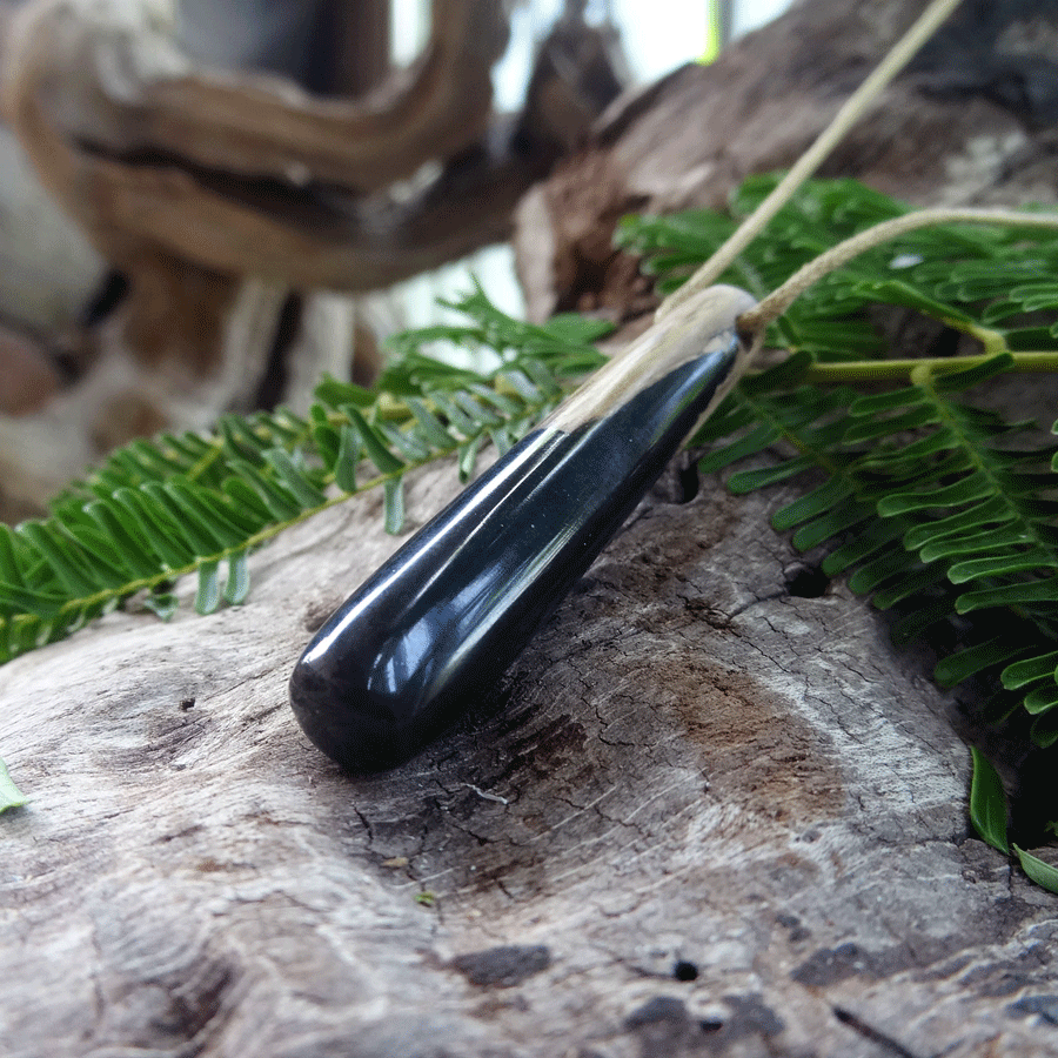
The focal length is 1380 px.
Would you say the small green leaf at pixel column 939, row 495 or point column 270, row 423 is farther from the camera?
point column 270, row 423

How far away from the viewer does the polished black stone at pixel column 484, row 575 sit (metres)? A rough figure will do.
0.11m

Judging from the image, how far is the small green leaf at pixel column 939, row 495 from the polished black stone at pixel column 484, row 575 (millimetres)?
42mm

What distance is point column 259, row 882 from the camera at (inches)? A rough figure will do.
4in

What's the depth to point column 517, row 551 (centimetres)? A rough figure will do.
11cm

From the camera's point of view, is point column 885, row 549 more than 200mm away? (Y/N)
N

